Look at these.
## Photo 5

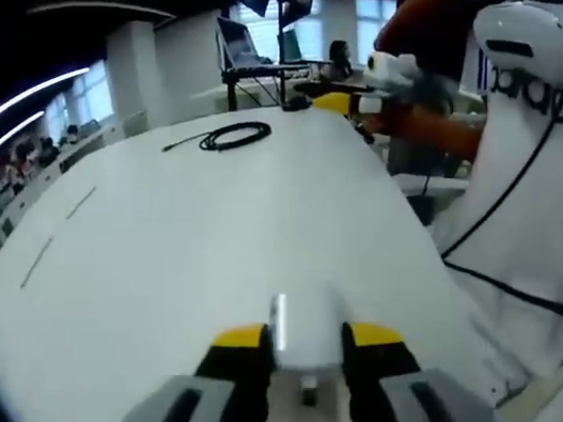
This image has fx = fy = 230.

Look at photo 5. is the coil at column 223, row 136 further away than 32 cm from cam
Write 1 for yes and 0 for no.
1
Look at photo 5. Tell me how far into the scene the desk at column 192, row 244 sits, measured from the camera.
20.3 cm
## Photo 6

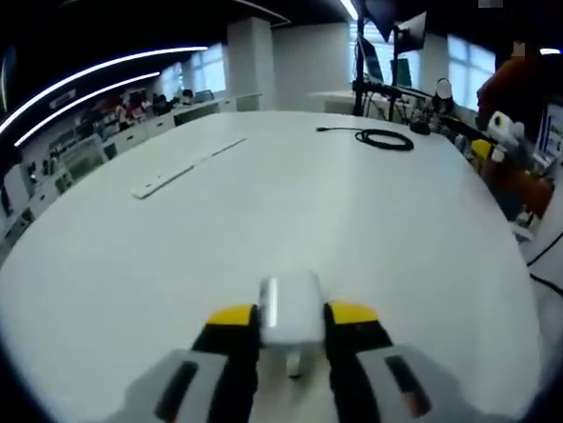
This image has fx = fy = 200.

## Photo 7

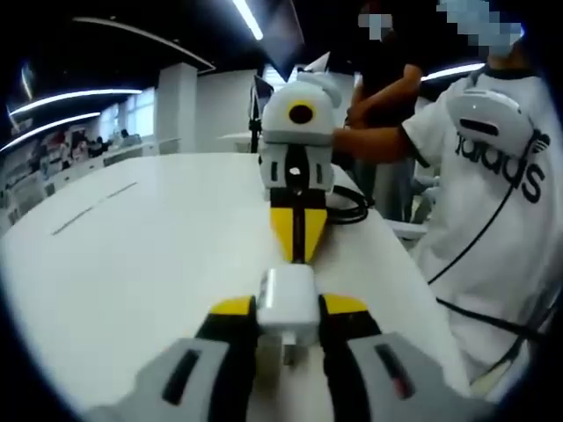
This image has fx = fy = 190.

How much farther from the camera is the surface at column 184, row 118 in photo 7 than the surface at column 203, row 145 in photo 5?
321.2 cm
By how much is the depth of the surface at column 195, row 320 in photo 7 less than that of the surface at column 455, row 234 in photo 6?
6.0 cm
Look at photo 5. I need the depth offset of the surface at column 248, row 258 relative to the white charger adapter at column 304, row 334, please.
9.3 cm
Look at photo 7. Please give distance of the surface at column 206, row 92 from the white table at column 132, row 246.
556.1 cm
